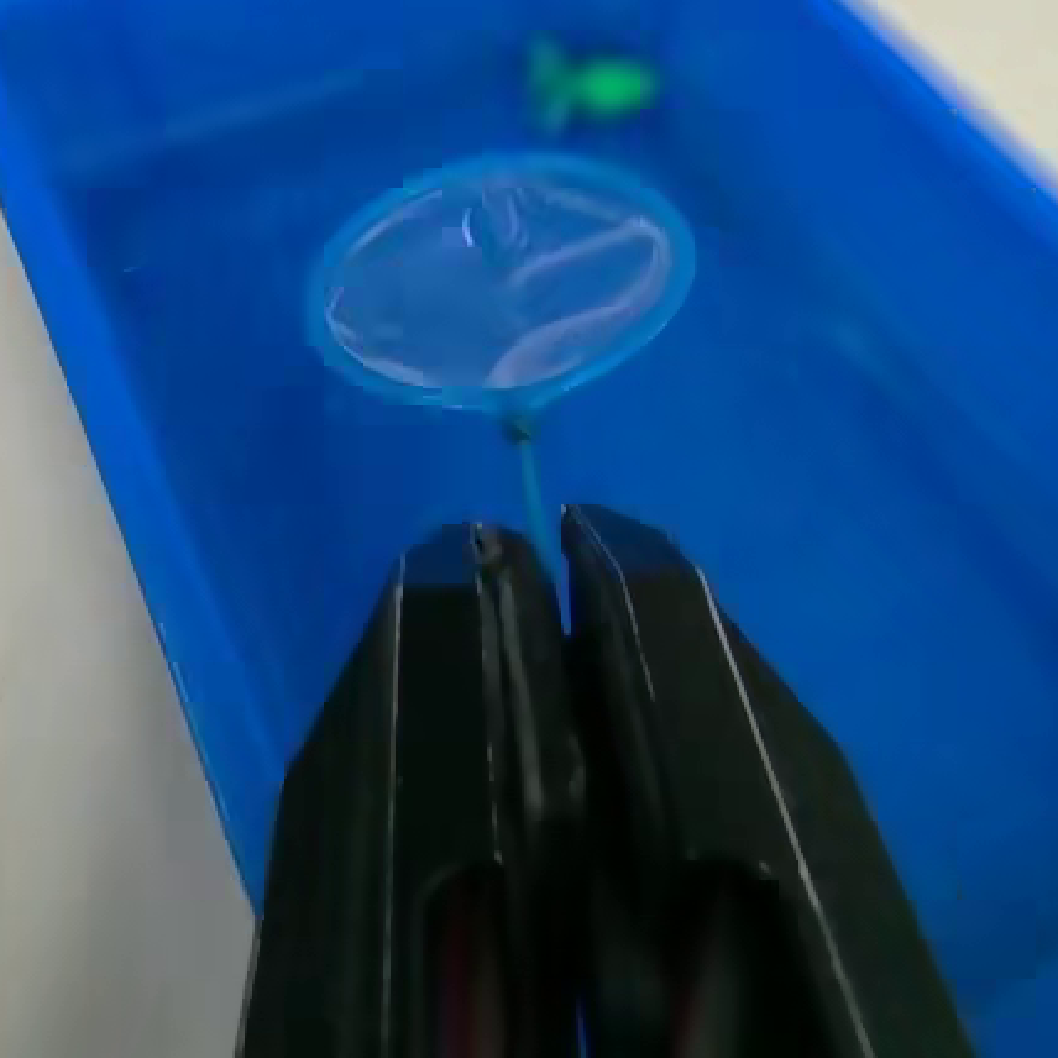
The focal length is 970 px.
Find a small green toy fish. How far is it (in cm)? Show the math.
Location: (572, 87)
Endpoints: (532, 90), (648, 66)
Size in the image = sqrt((648 - 532)^2 + (90 - 66)^2) = 118 px
True size ≈ 3.5 cm
Distance from the camera = focal length * true size / size in the image = 970 * 3.5 / 118 = 28.8 cm
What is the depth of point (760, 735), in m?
0.062
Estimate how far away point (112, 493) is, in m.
0.156
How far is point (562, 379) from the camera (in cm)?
18.6
